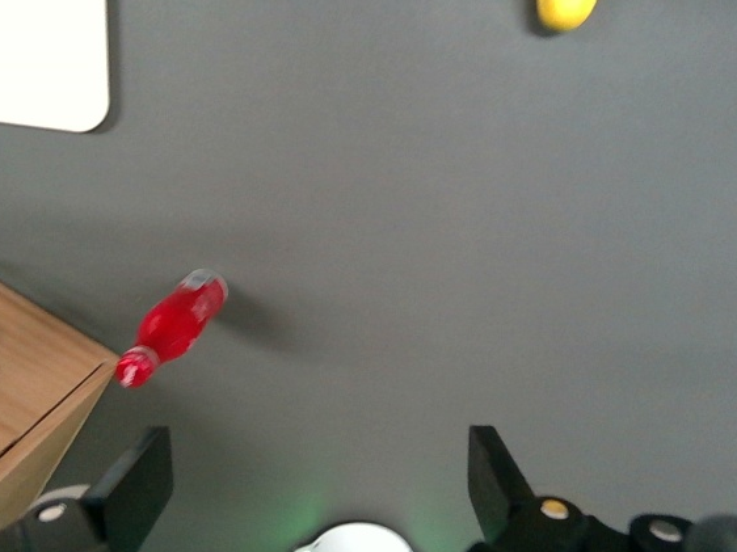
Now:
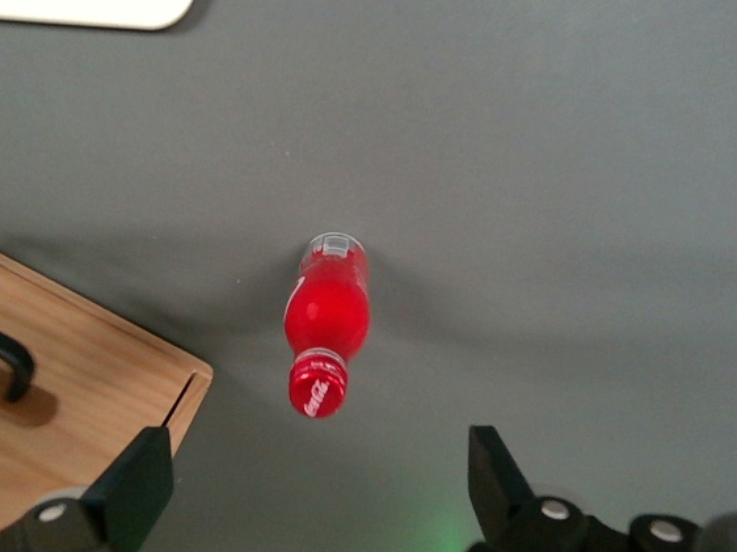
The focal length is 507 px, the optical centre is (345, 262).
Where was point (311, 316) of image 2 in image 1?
[152, 326]
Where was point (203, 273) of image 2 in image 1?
[114, 292]
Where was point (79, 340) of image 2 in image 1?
[21, 333]
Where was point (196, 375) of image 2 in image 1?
[105, 363]
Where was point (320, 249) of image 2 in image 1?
[184, 282]
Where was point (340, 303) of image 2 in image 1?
[170, 321]
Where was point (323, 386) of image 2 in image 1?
[132, 370]
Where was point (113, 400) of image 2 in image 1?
[36, 374]
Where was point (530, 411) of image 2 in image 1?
[350, 406]
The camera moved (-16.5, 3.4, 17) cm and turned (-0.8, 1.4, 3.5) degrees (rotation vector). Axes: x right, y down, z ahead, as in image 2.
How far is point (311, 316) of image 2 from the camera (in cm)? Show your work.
Match in image 1: (152, 326)
Lens distortion: small
Corrected for the turn = (152, 326) rotated by (0.8, -1.4, -3.5) degrees = (142, 332)
Parallax in x = 142 − 311 = -169 px
Pixels from centre = 142 − 345 = -203 px
Depth = (focal length × move right − pixels from centre × move ahead) ÷ parallax = (507 × (-16.5) − (-203) × 17) ÷ (-169) = (-8365.5 − (-3451)) ÷ (-169) = -4914.5 ÷ (-169) = 29.1 cm
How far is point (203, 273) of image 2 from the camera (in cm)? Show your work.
Match in image 1: (114, 292)
Lens distortion: small
Corrected for the turn = (114, 292) rotated by (0.8, -1.4, -3.5) degrees = (101, 300)
Parallax in x = 101 − 203 = -102 px
Pixels from centre = 101 − 345 = -244 px
Depth = (focal length × move right − pixels from centre × move ahead) ÷ parallax = (507 × (-16.5) − (-244) × 17) ÷ (-102) = (-8365.5 − (-4148)) ÷ (-102) = -4217.5 ÷ (-102) = 41.3 cm
